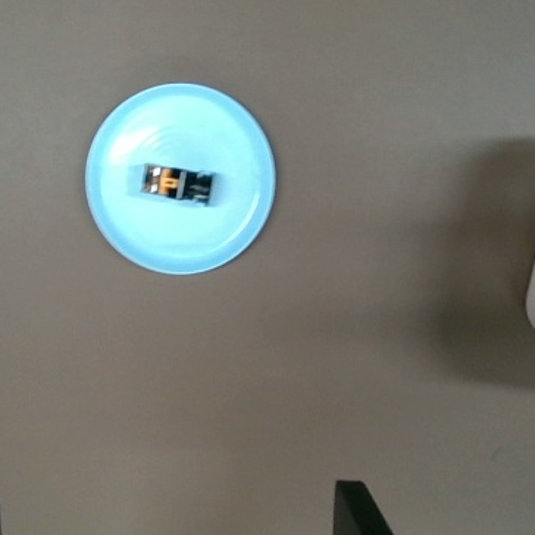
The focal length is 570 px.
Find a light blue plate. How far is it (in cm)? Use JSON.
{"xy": [187, 127], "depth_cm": 56.4}
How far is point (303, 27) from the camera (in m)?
0.545
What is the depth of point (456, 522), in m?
0.653
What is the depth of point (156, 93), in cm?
54.9
